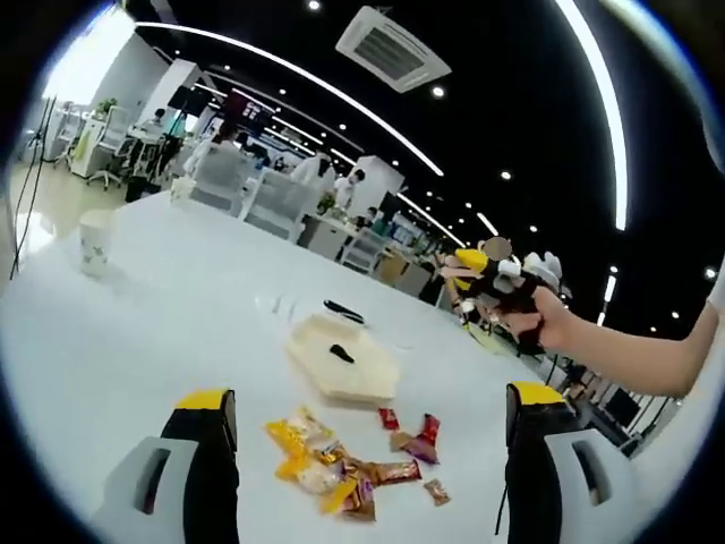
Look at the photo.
how far away is the point at (327, 141) from the camera in this shot
Give it in cm.
About 529.0cm from the camera.
If I'm looking through this camera, how far away is the container at (340, 364) (cm)?
Somewhere near 40.3cm.
From where the camera is, is the point at (209, 342) the more distant one compared to the point at (202, 405)? Reply YES or NO.
YES
Find the depth of the point at (308, 478). Give it in cm.
I'd say 16.5cm.
Am I right that the point at (538, 271) is closer to the camera than the point at (315, 161), or not? Reply YES or NO.
YES
distance the container at (340, 364) and the point at (538, 271)
Give it in cm.
About 36.1cm, straight-line.
